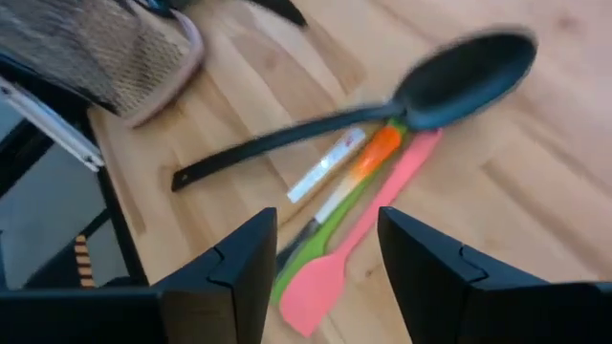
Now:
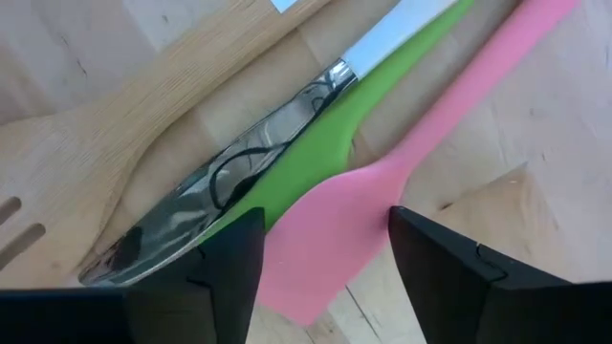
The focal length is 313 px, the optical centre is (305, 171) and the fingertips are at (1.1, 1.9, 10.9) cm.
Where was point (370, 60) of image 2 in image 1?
[328, 215]
